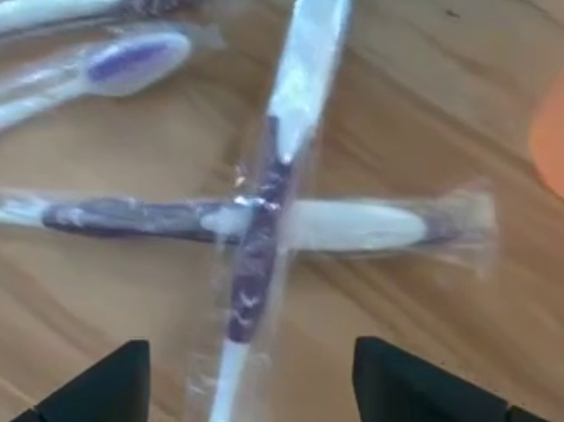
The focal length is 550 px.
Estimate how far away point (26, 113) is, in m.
0.170
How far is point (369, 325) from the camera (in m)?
0.154
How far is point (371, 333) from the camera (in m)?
0.154
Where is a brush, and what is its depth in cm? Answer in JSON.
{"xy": [308, 56], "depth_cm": 14.3}
